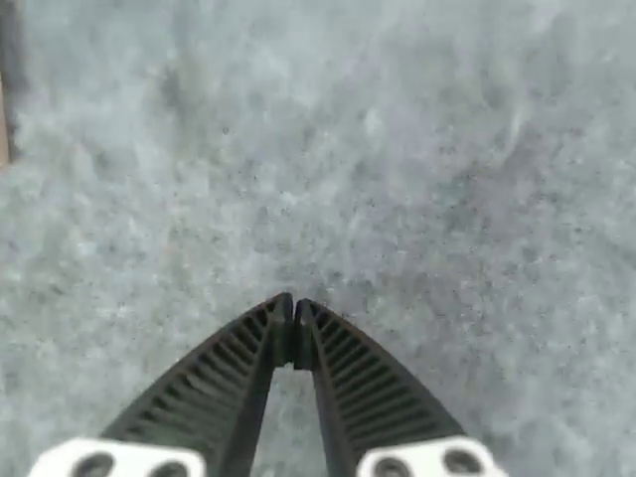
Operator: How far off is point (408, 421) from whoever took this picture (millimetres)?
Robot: 85mm
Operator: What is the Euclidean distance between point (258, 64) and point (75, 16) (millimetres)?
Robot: 57mm
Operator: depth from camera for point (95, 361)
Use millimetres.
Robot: 128mm
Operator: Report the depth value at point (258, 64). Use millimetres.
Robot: 142mm
